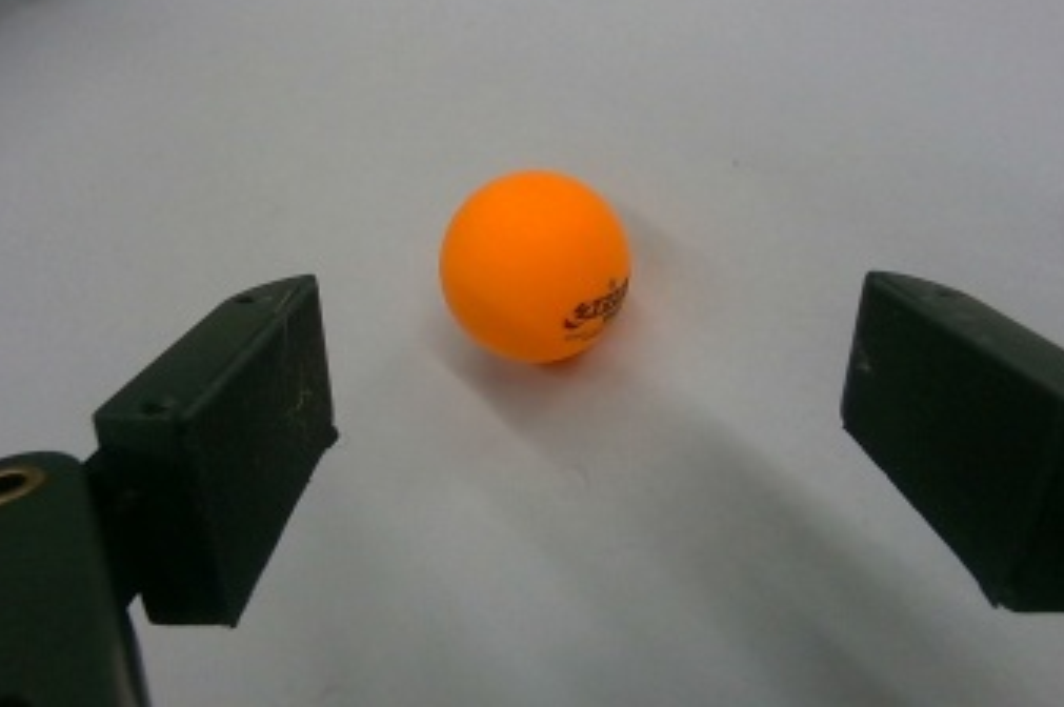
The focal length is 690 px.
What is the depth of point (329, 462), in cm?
15.4
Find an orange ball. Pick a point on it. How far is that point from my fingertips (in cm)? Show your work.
Where the fingertips would meet: pixel (593, 367), depth ≈ 11.2 cm
Orange ball: pixel (532, 263), depth ≈ 12.6 cm
Forward = object depth − fingertip depth = 12.6 − 11.2 = 1.4 cm
Right of the fingertips ≈ -1.0 cm
Down from the fingertips ≈ -1.8 cm
Straight-line distance = √(forward² + right² + down²) = √(1.4² + (-1.0)² + (-1.8)²) = 2.5 cm
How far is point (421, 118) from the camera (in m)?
0.208
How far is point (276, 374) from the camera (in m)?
0.085
